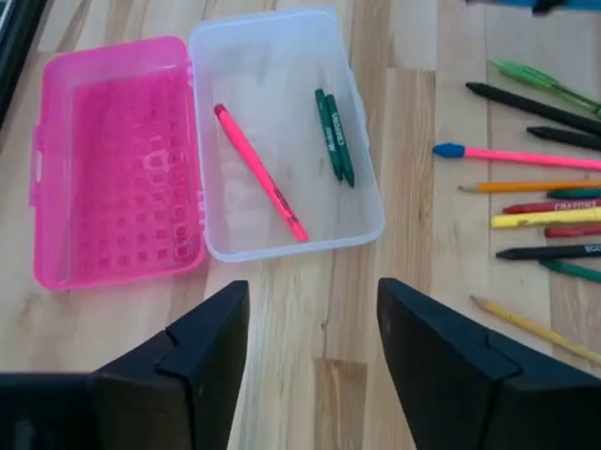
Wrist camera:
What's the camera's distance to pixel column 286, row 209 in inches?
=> 12.8in
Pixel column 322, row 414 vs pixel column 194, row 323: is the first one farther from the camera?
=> yes
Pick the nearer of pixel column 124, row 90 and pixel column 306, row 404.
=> pixel column 306, row 404
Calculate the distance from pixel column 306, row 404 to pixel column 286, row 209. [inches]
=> 5.8in
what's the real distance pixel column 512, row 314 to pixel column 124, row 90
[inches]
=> 15.1in
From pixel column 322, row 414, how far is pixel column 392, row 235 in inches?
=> 5.8in
